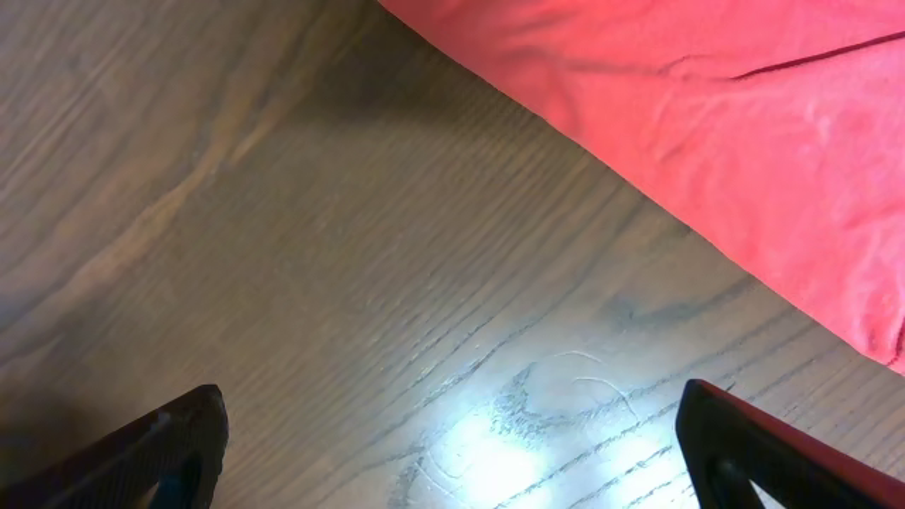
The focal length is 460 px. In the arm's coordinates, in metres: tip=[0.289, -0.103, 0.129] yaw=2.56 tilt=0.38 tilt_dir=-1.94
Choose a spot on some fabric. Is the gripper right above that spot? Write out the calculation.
Fabric: at (730, 98)
Going straight down, the gripper lands at: (473, 305)
Offset right in the picture: about 0.119 m
Offset up in the picture: about 0.100 m
Picture right, in the arm's axes = (cos(yaw), sin(yaw)) = (cos(2.56), sin(2.56)) = (-0.836, 0.549)
Picture up, in the arm's axes = (-sin(yaw), cos(yaw)) = (-0.549, -0.836)
Move = offset right * picture right + offset up * picture up = 0.119 * (-0.836, 0.549) + 0.100 * (-0.549, -0.836) = (-0.154, -0.018) m
Goal = tip + move = (0.289, -0.103) + (-0.154, -0.018) = (0.135, -0.121) m
Length of the move = sqrt((-0.154)^2 + (-0.018)^2) = 0.155 m
Lined up (within 0.02 m)? 0.155 >= 0.02, so no
